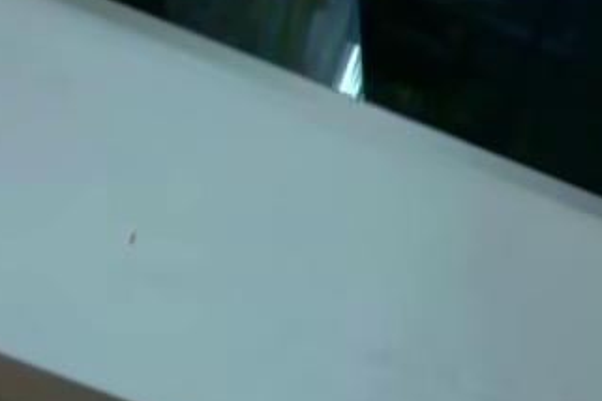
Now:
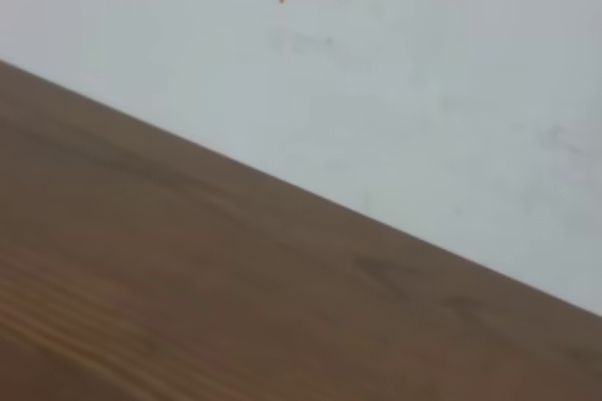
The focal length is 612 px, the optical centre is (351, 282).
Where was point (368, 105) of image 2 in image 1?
[217, 332]
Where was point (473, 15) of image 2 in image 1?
[306, 257]
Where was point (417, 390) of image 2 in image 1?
out of view
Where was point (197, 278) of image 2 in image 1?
out of view
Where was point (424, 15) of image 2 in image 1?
[264, 256]
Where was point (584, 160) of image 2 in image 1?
[413, 375]
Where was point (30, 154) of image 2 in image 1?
out of view
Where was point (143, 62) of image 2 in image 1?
out of view
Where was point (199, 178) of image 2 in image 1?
out of view
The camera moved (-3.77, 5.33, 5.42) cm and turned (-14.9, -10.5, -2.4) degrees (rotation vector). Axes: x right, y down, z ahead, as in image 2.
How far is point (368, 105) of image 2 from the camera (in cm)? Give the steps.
Same point in image 1: (217, 332)
Lens distortion: small
With the camera's turn undone = (217, 332) rotated by (14.9, 10.5, 2.4) degrees = (332, 169)
Shift in y = 169 − 105 = 64 px
Pixels from centre = 169 − 282 = -113 px
Depth = (focal length × move down − pixels from centre × move ahead) ÷ shift = (612 × 5.33 − (-113) × 5.42) ÷ 64 = (3261.96 − (-612.46)) ÷ 64 = 3874.42 ÷ 64 = 60.5 cm
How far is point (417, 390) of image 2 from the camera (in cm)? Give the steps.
Same point in image 1: out of view, so can't triangulate
Depth by eye ≈ 41.1 cm
